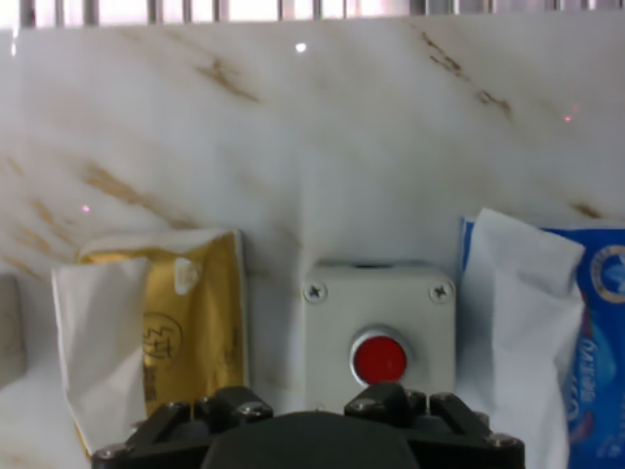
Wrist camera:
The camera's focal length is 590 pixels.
Q: What's the spatial distance between the point at (371, 38) and the point at (30, 26), in cm?
A: Straight line: 21.0 cm.
Q: Range to the point at (526, 365), in cm?
A: Close to 29.8 cm.
Q: how far away is the point at (172, 65) from the camera in this shot
Use cm.
A: Looks like 36.1 cm.
